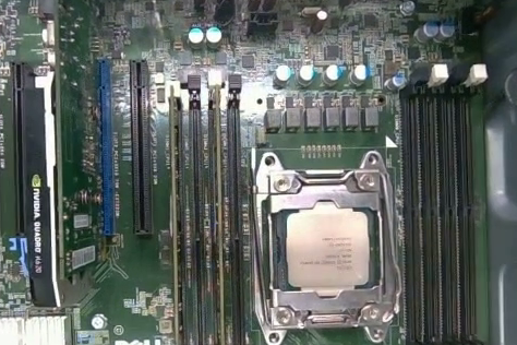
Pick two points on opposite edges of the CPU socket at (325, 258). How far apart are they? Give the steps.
True size ~ 8.2 cm
Edges: (323, 170), (328, 327)
Size in pixels = sqrt((328 - 323)**2 + (327 - 170)**2) = 157 px
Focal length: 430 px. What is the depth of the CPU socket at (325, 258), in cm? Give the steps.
Distance from the camera = focal length * true size / size in pixels = 430 * 8.2 / 157 = 22.5 cm
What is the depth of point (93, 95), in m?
0.203
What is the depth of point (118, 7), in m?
0.229
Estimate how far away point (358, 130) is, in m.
0.232
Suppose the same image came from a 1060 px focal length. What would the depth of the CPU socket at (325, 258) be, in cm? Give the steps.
Distance from the camera = focal length * true size / size in pixels = 1060 * 8.2 / 157 = 55.4 cm
